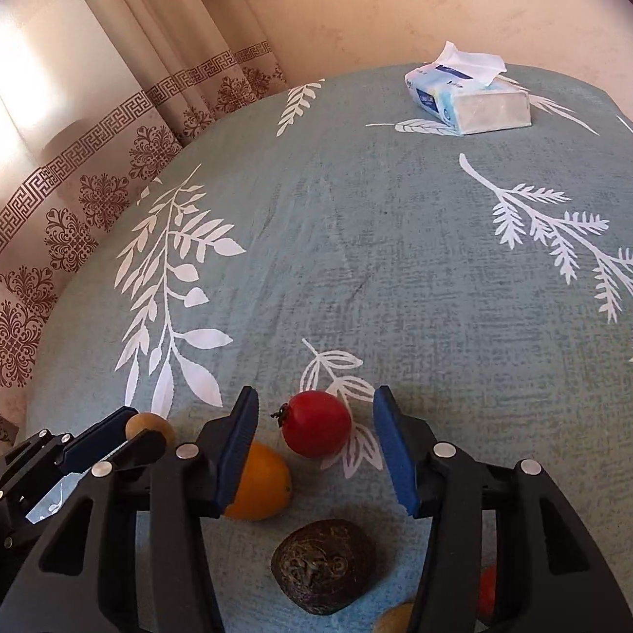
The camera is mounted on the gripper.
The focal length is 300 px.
The real width of the red fruit at [316, 422] is roughly 2.9 centimetres.
Comparing how far the dark fruit at [323, 565] and the red fruit at [316, 422] are from the camera, the nearer is the dark fruit.
